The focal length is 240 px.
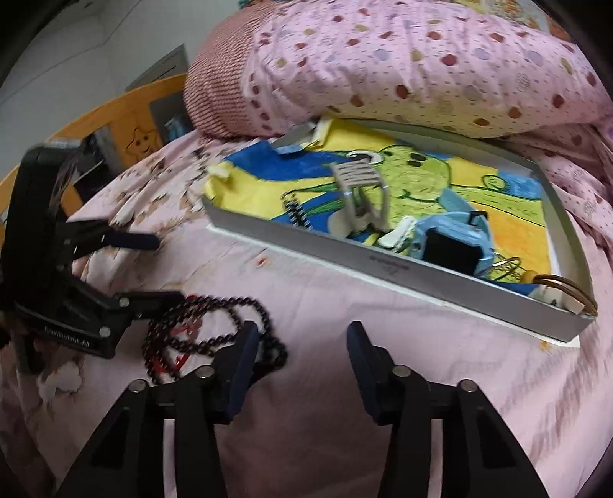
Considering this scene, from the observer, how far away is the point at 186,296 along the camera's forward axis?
16.0 cm

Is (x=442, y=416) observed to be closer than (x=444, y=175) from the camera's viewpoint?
Yes

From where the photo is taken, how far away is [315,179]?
0.246 metres

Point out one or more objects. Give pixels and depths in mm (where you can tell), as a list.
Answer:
- blue watch (452, 245): 112 mm
- wooden bed rail (114, 114)

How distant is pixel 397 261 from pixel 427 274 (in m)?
0.019

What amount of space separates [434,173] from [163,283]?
295 millimetres

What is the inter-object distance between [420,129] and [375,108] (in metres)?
0.068

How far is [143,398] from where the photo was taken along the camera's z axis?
57 mm

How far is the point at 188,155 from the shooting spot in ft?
1.228

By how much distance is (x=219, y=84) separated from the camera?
0.303 m

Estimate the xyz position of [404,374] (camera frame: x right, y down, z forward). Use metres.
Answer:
(0.036, 0.039, 0.073)

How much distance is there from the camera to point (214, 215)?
20.2 centimetres

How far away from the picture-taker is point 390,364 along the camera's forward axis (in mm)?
82

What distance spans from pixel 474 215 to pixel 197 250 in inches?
9.10

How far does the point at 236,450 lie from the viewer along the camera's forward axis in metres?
0.087

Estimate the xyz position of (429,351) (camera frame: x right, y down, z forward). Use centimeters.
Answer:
(6.8, 4.6, 10.8)

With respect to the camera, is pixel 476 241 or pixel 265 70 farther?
pixel 265 70

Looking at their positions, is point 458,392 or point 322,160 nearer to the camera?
point 458,392
